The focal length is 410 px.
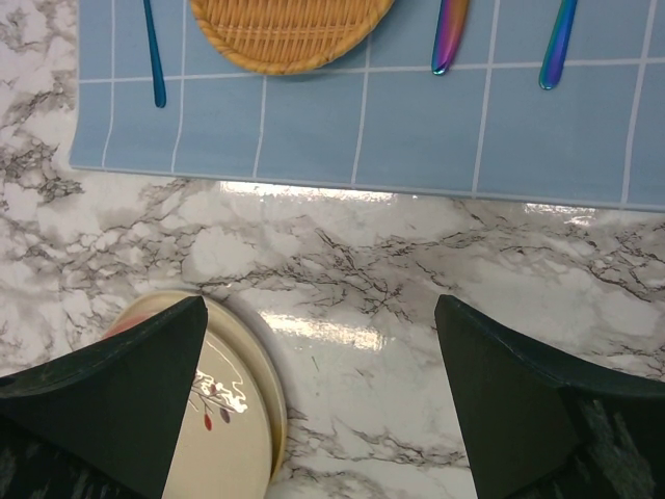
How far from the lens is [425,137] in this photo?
0.275 metres

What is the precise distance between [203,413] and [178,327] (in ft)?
0.859

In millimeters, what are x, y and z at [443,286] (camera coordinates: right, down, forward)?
(75, 24, 283)

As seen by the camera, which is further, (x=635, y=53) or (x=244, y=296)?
(x=244, y=296)

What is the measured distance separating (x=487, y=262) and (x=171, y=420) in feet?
0.712

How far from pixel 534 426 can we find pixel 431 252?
21.3 centimetres

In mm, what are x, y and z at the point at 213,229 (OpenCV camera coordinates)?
(-104, -19, 350)

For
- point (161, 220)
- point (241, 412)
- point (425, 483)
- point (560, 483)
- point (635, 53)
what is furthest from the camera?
point (161, 220)

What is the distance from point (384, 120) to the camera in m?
0.284

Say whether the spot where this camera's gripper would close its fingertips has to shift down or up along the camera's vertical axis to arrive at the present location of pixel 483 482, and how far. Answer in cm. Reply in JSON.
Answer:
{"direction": "down", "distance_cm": 4.0}

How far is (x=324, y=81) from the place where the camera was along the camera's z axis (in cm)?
29.8

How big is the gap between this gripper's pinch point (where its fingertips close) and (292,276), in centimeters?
17.9

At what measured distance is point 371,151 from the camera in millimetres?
289

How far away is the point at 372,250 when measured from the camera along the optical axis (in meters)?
0.299

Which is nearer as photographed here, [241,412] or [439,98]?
[439,98]

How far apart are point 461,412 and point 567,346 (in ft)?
0.582

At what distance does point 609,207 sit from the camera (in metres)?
0.239

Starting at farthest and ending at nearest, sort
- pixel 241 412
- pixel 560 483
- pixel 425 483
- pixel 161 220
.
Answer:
pixel 161 220 > pixel 241 412 > pixel 425 483 > pixel 560 483

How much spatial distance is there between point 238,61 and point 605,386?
30.3 centimetres

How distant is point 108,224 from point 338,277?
9.57 inches

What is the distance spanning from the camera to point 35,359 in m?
0.459

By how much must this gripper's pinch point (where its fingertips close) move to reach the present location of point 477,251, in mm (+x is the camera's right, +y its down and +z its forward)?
(101, -20, 123)

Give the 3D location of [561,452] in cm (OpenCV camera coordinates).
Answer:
(3.7, 3.3, 6.6)

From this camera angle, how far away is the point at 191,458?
1.180ft

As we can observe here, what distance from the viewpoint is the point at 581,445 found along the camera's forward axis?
61 mm

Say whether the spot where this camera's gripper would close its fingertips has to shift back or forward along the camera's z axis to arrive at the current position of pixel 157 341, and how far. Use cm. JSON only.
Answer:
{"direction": "back", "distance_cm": 3.9}

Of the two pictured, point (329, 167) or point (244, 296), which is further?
point (244, 296)
